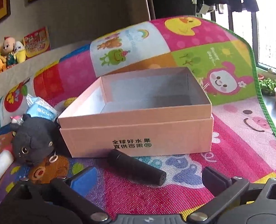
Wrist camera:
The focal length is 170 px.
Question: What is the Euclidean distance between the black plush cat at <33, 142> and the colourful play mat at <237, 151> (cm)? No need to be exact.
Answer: 28

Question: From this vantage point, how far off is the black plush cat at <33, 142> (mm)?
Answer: 208

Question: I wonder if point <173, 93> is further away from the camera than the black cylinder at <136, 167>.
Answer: Yes.

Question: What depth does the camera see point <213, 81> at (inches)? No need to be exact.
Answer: 15

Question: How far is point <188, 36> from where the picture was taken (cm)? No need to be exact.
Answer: 42

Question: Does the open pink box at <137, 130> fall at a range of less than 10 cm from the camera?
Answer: No.

